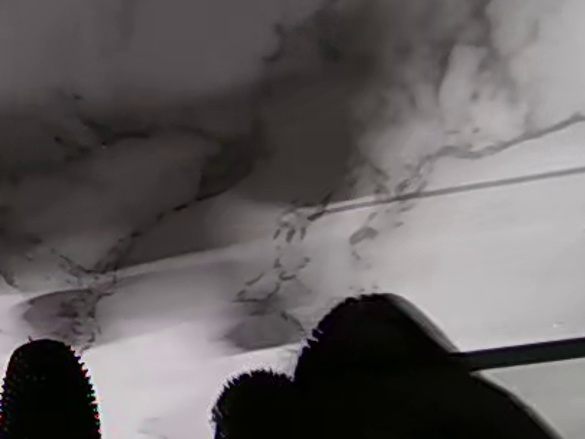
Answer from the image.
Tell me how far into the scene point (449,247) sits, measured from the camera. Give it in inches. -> approx. 6.6 in
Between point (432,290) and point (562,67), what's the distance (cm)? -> approx. 6.0 cm
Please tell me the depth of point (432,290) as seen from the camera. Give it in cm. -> approx. 17.9 cm
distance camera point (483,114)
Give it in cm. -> approx. 13.8 cm
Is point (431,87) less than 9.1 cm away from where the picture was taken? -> no
